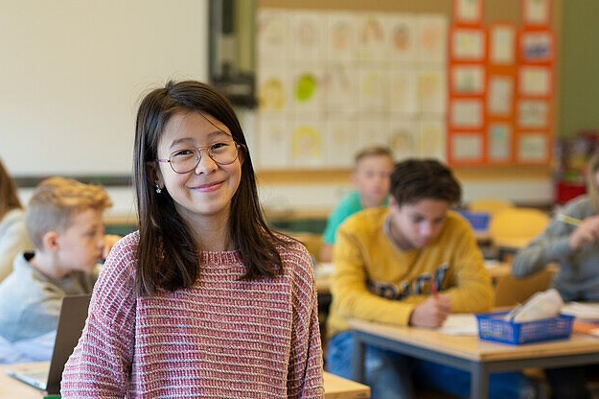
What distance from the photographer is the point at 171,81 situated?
1511 millimetres

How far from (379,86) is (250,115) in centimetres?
92

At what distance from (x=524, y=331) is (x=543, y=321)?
0.07 m

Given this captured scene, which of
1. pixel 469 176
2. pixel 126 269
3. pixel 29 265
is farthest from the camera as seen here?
pixel 469 176

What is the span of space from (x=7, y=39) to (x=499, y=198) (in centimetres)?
340

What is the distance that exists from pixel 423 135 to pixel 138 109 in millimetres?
5422

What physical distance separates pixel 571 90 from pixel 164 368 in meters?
6.28

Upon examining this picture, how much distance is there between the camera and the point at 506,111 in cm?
709

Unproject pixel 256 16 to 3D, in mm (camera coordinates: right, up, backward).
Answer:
(-260, 1085, -6222)

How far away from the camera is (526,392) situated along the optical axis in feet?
9.50

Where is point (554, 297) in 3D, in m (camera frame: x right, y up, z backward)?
(0.66, -0.26, -2.73)

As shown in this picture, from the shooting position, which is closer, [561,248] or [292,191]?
[561,248]

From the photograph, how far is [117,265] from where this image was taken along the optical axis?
1.45m

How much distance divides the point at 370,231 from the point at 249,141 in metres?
3.21

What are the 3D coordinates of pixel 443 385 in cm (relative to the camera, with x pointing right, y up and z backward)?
(42, -54, -303)

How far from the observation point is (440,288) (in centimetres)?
305

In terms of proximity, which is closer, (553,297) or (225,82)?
(553,297)

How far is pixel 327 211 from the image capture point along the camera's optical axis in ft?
21.2

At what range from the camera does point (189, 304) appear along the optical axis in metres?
1.45

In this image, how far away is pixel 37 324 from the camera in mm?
2375

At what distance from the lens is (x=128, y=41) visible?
5.91 m

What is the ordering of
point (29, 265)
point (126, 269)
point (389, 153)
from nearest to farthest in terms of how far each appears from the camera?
point (126, 269) → point (29, 265) → point (389, 153)
